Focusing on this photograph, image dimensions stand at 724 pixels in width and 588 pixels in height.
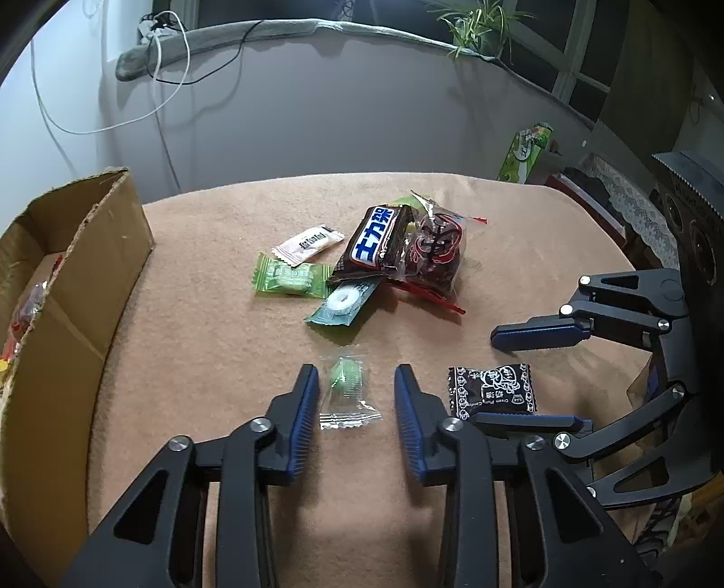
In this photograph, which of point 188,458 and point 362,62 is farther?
point 362,62

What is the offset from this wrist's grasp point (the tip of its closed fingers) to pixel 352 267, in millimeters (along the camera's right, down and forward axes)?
(-2, -53, 26)

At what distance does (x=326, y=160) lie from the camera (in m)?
0.615

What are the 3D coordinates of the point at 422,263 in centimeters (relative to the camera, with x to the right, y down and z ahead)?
(3.5, -2.0, 14.7)

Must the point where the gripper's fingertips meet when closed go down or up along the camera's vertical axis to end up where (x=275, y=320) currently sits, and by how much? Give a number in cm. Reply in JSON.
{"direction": "up", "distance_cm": 2.4}

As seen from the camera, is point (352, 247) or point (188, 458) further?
point (352, 247)

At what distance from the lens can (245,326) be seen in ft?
0.450

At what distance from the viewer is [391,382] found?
0.429 ft

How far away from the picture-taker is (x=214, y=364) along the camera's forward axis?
0.121m

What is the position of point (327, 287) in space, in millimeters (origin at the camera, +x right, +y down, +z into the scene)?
(-17, -7, 159)

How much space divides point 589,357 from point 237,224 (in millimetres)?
284

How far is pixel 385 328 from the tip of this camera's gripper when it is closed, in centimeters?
3.2

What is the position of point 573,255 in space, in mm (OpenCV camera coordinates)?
(240, -50, 238)

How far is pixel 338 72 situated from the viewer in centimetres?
44.6

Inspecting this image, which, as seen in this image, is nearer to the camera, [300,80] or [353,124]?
[300,80]

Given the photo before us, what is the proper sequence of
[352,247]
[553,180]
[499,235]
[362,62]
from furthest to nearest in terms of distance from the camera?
1. [553,180]
2. [362,62]
3. [499,235]
4. [352,247]

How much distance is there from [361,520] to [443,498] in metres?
0.037

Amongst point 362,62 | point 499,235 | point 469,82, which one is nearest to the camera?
point 499,235

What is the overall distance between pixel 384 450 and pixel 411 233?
118mm

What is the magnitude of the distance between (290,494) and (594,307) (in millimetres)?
173

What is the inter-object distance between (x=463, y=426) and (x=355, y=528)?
6.3 cm

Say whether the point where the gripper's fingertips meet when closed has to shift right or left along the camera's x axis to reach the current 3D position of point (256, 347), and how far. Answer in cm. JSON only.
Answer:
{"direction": "left", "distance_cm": 5.0}

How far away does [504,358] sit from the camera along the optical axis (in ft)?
0.483

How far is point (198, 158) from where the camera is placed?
19.63 inches

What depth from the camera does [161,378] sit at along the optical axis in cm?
11.0

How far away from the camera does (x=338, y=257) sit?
176mm

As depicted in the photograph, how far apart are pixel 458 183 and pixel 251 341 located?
26.8cm
